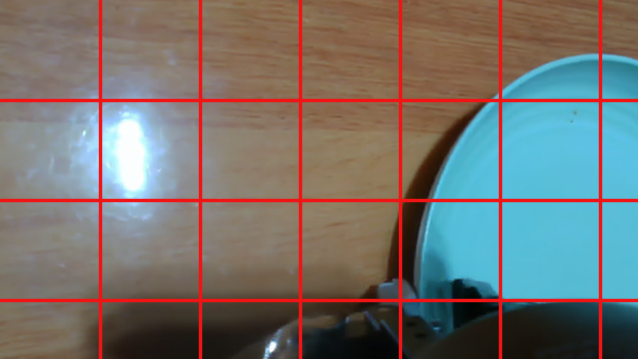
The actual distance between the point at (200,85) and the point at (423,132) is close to 95mm.
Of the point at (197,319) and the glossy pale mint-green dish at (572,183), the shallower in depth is the point at (197,319).
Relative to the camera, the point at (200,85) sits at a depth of 203mm.
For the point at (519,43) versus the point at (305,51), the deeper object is the point at (519,43).
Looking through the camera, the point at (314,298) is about 209mm away.
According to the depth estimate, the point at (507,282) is 218mm from the camera.
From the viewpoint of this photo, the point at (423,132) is 232mm away.
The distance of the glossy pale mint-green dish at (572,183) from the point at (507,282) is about 54mm.
